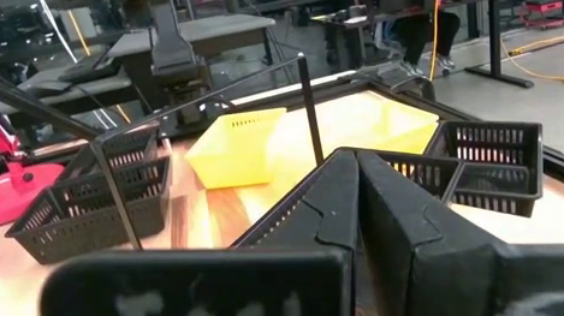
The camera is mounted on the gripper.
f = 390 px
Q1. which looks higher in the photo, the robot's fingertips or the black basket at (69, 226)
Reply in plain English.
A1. In the photo, the robot's fingertips appear higher than the black basket at (69, 226).

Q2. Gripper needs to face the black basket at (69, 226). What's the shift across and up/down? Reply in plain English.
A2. Move 27.9 centimetres left and 21.2 centimetres down to align with the black basket at (69, 226).

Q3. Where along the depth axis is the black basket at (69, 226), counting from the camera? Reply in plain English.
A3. The depth is 41.1 centimetres.

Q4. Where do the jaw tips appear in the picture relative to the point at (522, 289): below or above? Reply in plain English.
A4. The jaw tips appear above the point at (522, 289) in the picture.

